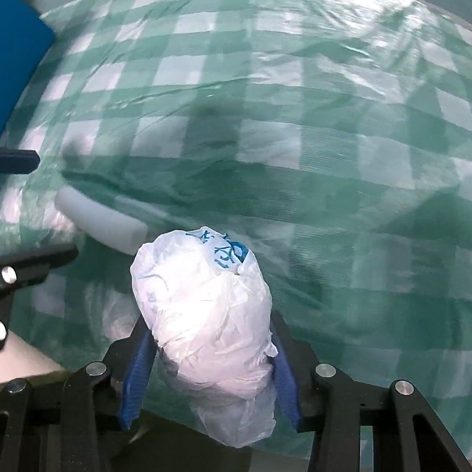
Q1. Can the hand, opened 4 inches, get around the crumpled white bag at (208, 317)? Reply YES or NO.
A1. YES

